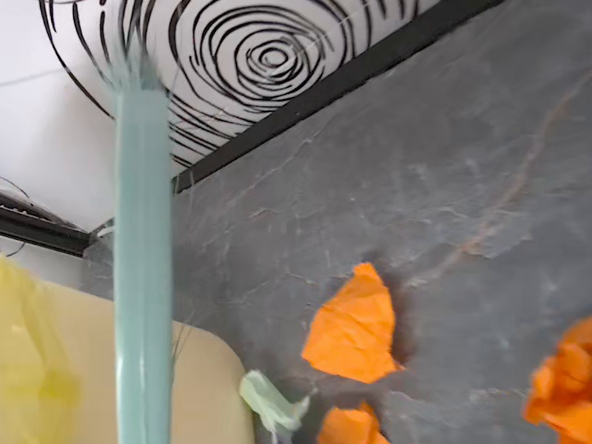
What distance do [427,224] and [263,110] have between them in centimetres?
21.2

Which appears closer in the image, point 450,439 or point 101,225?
point 450,439

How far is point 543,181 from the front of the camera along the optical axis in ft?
0.866

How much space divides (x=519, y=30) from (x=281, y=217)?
15.9 cm

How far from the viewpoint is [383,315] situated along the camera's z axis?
0.283 m

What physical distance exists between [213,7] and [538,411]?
29.9 centimetres

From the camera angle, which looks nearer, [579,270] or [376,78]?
[579,270]

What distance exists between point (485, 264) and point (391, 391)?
0.073 metres

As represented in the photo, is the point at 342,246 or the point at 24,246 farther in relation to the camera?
the point at 24,246

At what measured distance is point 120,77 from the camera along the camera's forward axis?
42.3cm

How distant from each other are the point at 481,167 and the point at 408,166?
0.041 m

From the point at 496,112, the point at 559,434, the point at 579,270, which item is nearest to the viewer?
the point at 559,434

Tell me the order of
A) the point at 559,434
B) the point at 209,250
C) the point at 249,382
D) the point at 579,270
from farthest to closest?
1. the point at 209,250
2. the point at 249,382
3. the point at 579,270
4. the point at 559,434

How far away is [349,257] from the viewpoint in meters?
0.324

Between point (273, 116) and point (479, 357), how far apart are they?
0.263 metres

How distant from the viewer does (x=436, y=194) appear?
0.975 ft

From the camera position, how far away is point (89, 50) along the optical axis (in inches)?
15.73

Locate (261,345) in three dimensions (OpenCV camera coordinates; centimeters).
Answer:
(-2.5, 8.2, 35.3)

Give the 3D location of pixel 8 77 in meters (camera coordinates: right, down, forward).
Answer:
(-0.257, -0.127, 0.421)

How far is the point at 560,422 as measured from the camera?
206mm

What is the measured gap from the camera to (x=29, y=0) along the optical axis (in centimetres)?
35.3

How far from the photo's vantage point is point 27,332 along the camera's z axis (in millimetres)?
213

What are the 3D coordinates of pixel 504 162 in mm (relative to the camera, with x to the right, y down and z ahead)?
(90, -23, 278)
